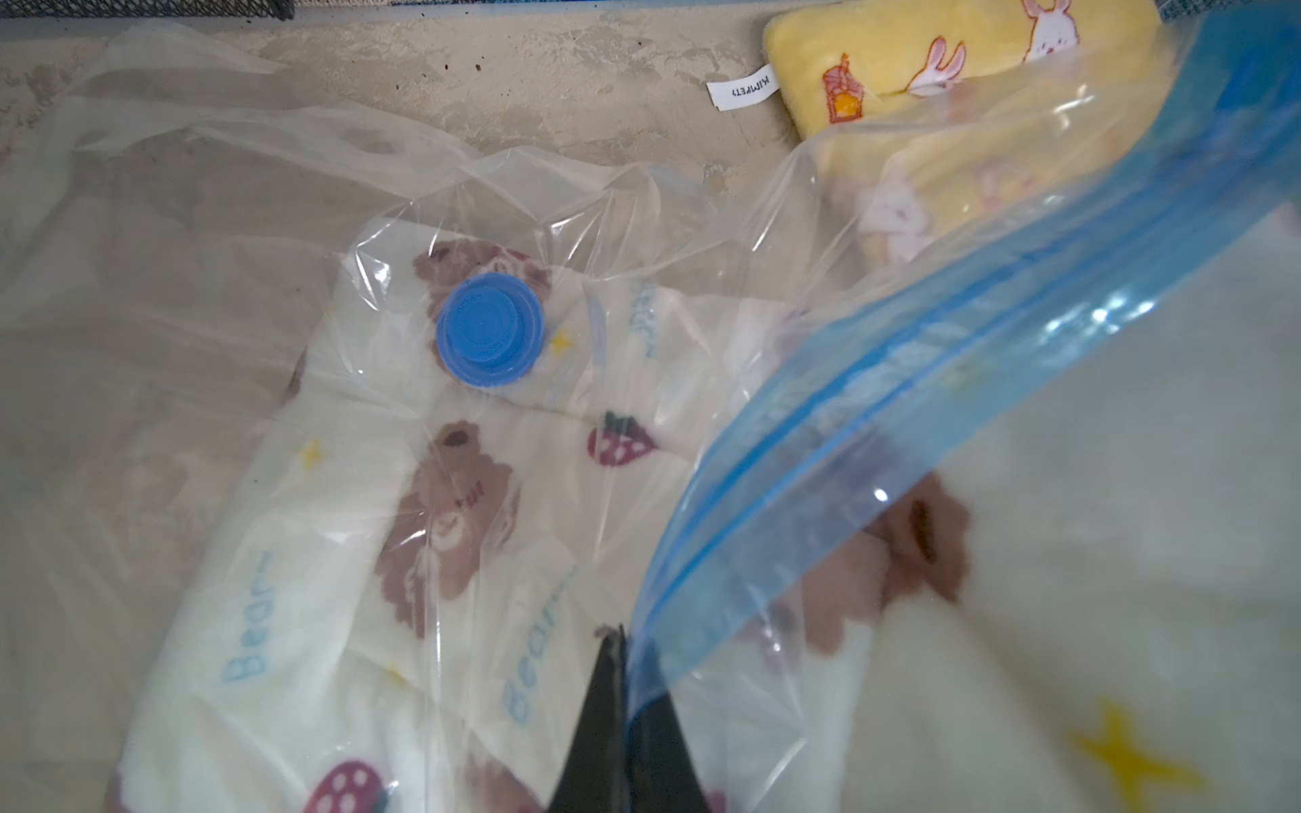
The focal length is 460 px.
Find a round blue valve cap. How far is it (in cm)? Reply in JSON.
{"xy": [490, 320], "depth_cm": 22.6}
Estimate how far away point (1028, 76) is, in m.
0.35
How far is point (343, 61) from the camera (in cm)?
30.0
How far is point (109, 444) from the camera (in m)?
0.23
